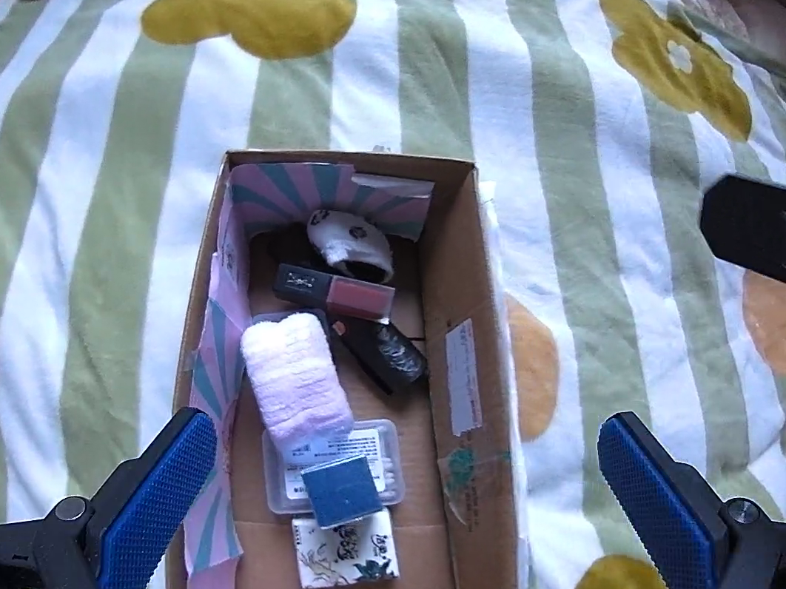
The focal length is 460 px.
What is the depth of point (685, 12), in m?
0.548
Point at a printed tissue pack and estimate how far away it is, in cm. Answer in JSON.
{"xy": [344, 550], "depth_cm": 25.7}
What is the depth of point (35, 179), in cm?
30.2
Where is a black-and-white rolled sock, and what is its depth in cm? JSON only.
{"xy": [350, 243], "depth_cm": 30.6}
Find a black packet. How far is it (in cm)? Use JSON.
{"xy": [391, 354], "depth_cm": 31.3}
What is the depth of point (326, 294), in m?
0.303
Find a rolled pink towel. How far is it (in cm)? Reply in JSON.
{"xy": [298, 376], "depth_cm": 26.0}
